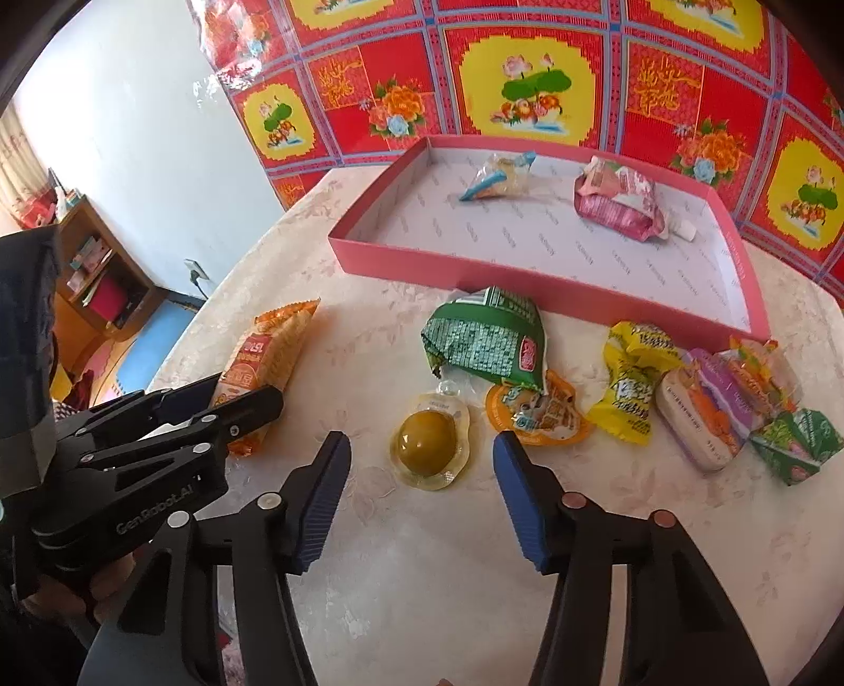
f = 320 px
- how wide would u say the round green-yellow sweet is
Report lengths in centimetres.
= 2.6
